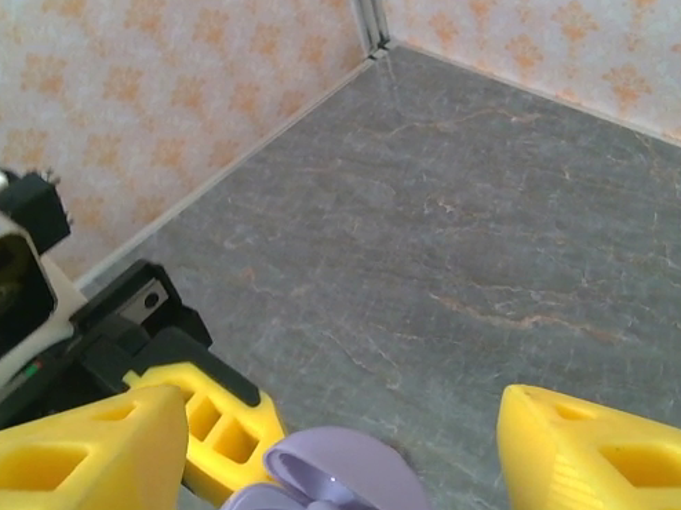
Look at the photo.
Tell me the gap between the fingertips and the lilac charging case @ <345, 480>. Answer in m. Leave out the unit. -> 0.046
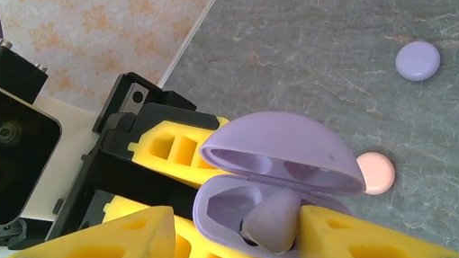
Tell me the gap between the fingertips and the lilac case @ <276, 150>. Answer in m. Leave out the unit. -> 0.022
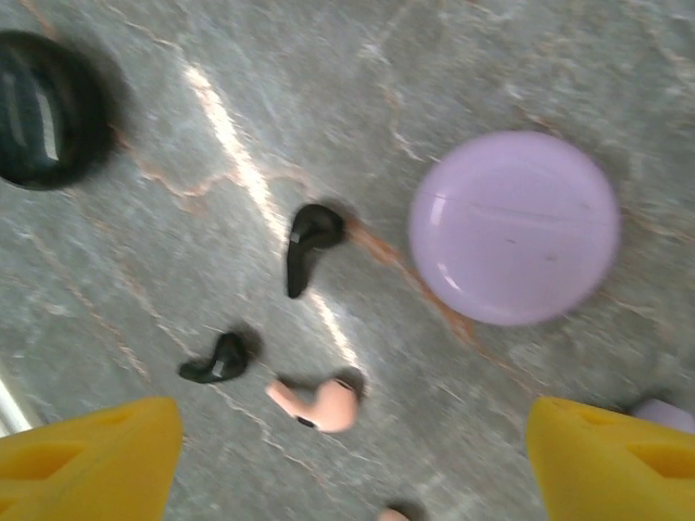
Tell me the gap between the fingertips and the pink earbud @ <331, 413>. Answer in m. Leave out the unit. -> 0.046
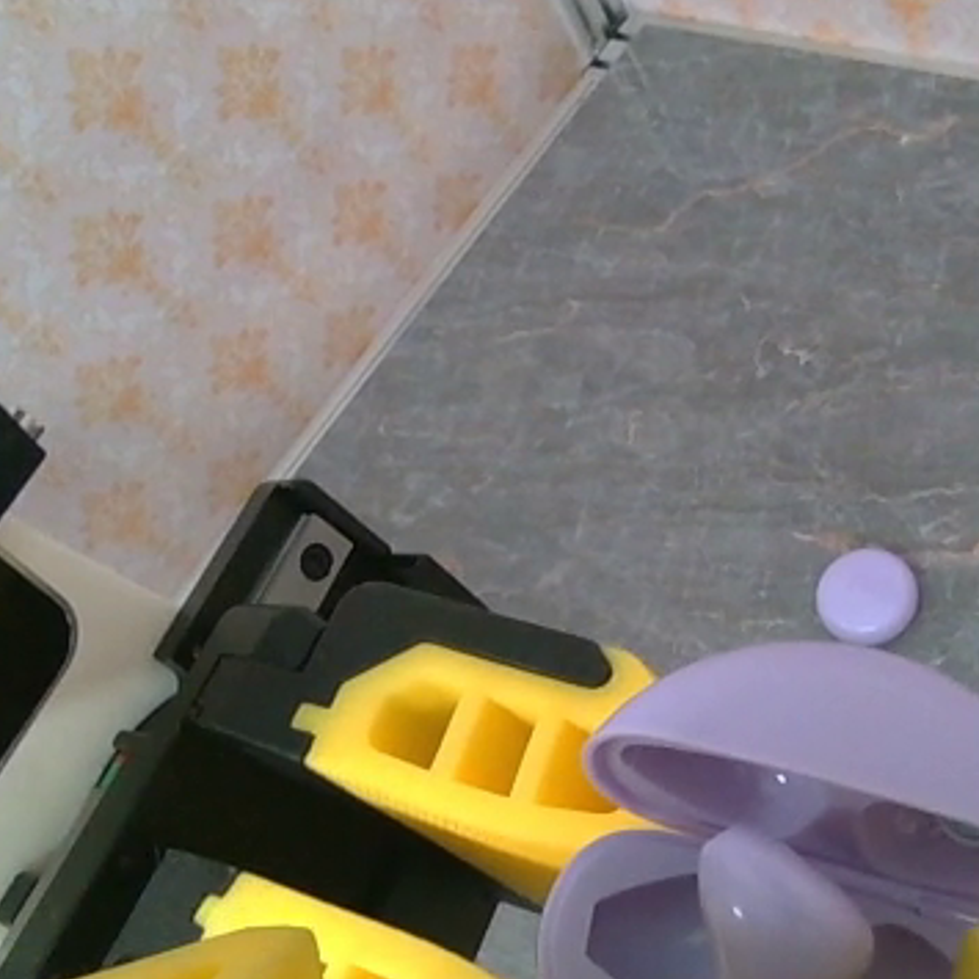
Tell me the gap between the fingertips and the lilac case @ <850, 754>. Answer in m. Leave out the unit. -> 0.027
